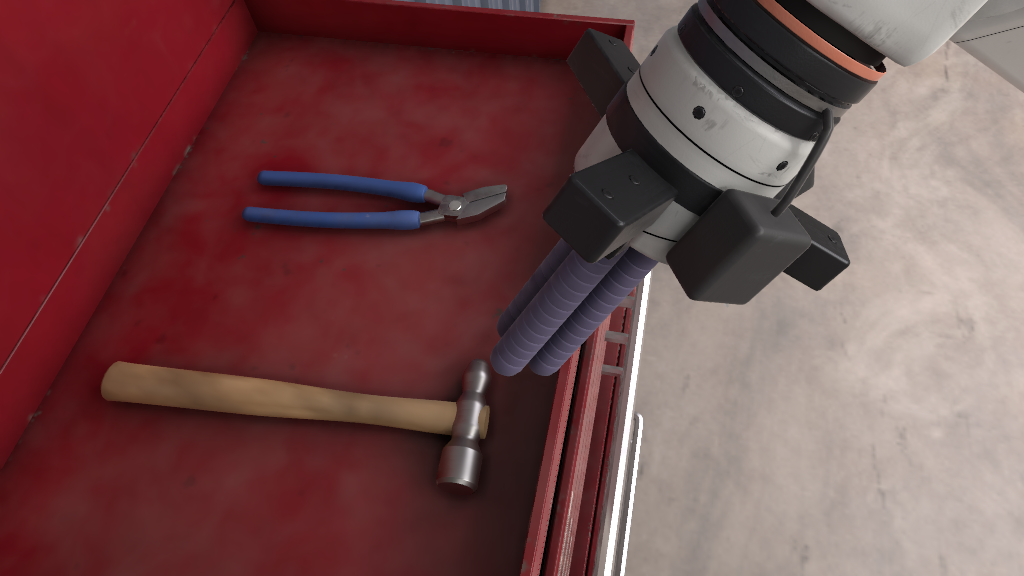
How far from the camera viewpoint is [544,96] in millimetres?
719

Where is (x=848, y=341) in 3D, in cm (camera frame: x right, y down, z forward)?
(99.0, 15.7, 207.1)

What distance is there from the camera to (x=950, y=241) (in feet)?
7.301

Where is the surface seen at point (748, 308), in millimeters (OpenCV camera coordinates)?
(722, 63, 2149)

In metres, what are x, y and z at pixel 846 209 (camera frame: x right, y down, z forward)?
(1.100, -0.258, 2.315)

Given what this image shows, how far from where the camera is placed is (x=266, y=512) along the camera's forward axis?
0.516 meters

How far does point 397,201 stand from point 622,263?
403 mm

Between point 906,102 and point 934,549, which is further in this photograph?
point 906,102

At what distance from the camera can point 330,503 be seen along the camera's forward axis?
51.6 cm

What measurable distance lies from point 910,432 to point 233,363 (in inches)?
75.02

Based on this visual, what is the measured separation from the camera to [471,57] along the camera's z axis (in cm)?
75.7

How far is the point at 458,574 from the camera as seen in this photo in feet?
1.591

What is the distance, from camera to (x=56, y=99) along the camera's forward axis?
21.49 inches

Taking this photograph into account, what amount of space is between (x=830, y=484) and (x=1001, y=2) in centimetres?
190.0

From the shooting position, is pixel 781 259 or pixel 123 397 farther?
pixel 123 397

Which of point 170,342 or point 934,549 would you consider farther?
point 934,549

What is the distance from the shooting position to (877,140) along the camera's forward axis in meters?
2.458

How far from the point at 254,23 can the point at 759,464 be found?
5.437 ft

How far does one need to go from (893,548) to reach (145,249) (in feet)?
6.062

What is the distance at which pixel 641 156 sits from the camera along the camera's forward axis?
0.786 ft

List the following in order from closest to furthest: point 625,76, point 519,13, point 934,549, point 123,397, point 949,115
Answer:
point 625,76 < point 123,397 < point 519,13 < point 934,549 < point 949,115

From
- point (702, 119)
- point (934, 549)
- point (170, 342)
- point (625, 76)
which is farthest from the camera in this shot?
point (934, 549)

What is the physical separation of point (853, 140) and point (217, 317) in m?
2.418
